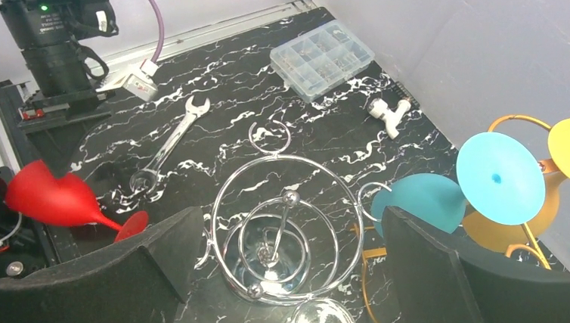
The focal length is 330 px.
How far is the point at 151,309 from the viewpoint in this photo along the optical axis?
0.321ft

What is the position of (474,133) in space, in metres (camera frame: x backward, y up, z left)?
(-0.641, 0.056, -0.379)

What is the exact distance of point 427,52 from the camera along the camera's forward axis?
654mm

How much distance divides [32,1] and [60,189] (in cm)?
24.1

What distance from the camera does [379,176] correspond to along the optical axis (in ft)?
2.07

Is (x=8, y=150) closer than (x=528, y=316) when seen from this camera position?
No

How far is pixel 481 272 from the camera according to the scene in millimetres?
69

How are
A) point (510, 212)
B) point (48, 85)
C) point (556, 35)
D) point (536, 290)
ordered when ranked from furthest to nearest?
1. point (556, 35)
2. point (48, 85)
3. point (510, 212)
4. point (536, 290)

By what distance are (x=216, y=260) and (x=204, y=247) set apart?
0.03m

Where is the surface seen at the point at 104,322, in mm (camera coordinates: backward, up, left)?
(-74, -37, 41)

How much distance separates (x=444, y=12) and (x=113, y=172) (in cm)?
65.3

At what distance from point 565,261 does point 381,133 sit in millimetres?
419

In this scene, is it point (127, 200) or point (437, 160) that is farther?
point (437, 160)

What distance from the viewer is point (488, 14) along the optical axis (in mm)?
528

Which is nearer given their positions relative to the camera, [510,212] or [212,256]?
[510,212]

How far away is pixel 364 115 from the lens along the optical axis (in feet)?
2.29

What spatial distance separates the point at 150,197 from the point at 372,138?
43.7 centimetres

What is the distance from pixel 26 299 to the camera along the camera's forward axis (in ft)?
0.18

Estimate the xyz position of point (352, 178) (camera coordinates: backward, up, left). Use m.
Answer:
(-0.621, -0.033, -0.129)

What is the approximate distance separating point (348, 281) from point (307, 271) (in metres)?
0.07

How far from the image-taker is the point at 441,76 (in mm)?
652

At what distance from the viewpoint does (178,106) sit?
0.65 m

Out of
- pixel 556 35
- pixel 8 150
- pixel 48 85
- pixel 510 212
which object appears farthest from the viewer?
pixel 8 150
